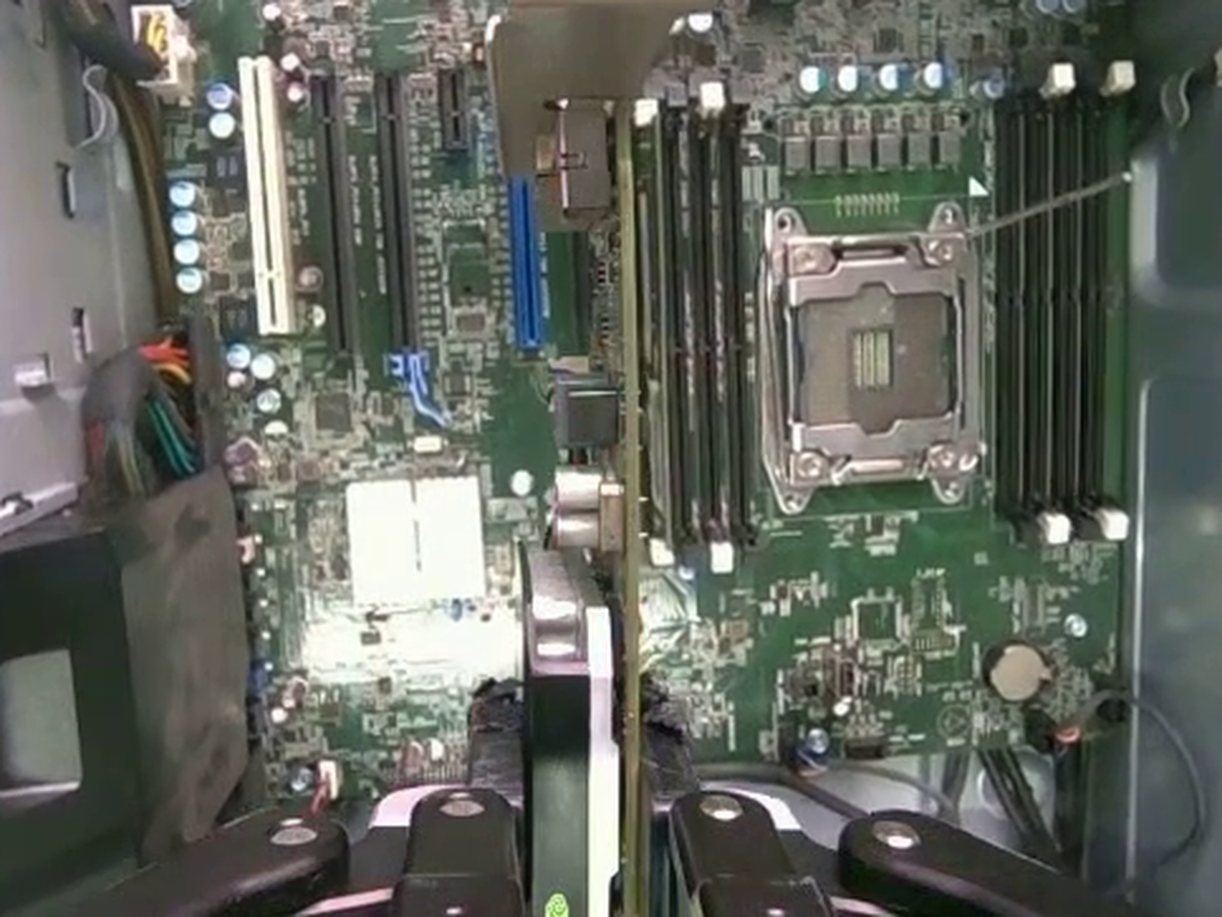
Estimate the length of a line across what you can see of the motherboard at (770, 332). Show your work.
Physical span ~ 30.2 cm
Opposite edges: (229, 381), (1119, 302)
Apparent span = sqrt((1119 - 229)**2 + (381 - 302)**2) = 893 px
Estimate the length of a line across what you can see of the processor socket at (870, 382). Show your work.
Physical span ~ 8.3 cm
Opposite edges: (866, 236), (874, 481)
Apparent span = sqrt((874 - 866)**2 + (481 - 236)**2) = 245 px
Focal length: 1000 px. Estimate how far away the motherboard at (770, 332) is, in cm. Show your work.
Depth = focal length * physical span / apparent span = 1000 * 30.2 / 893 = 33.8 cm
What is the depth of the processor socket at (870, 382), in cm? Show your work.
Depth = focal length * physical span / apparent span = 1000 * 8.3 / 245 = 33.9 cm
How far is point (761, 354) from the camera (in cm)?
33.6
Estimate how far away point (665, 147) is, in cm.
32.4
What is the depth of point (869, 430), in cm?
33.9
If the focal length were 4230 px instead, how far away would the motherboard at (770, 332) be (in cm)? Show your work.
Depth = focal length * physical span / apparent span = 4230 * 30.2 / 893 = 143.1 cm
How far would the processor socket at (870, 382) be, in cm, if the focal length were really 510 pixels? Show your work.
Depth = focal length * physical span / apparent span = 510 * 8.3 / 245 = 17.3 cm
